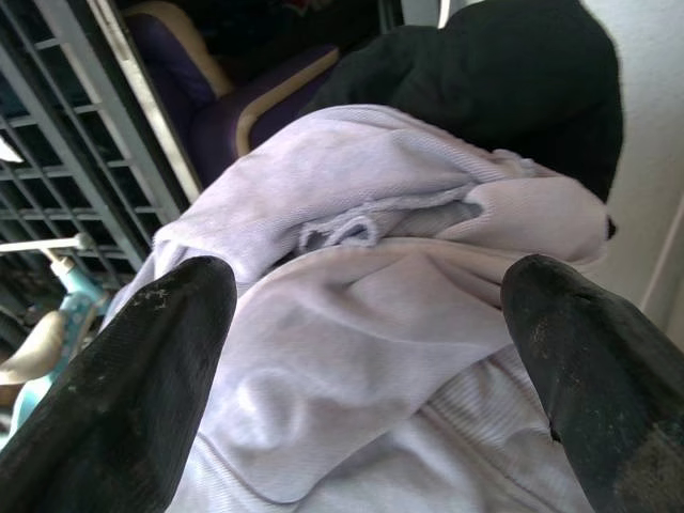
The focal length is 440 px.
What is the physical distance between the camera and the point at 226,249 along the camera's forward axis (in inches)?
7.01

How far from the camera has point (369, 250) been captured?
0.544 feet

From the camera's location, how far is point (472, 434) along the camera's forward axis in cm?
13.9

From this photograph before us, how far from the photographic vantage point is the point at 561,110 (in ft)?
0.68

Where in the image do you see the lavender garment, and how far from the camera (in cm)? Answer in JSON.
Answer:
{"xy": [363, 322], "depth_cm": 14.5}

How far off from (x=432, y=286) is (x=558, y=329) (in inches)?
2.93

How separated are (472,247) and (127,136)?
988 mm

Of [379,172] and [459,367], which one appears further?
[379,172]

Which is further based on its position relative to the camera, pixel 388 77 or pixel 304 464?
pixel 388 77

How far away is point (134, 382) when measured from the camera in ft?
0.20

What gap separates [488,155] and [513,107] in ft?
0.10

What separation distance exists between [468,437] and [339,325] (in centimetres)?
5.4

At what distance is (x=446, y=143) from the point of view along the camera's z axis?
19.2 cm

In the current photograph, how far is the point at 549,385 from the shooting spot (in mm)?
86

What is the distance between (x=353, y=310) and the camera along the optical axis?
14.8 centimetres

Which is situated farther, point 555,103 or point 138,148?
point 138,148

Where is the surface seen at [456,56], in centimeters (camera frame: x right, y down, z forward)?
(4.9, -9.1, 20.2)

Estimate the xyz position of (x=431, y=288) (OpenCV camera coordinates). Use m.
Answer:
(0.028, 0.012, 0.155)
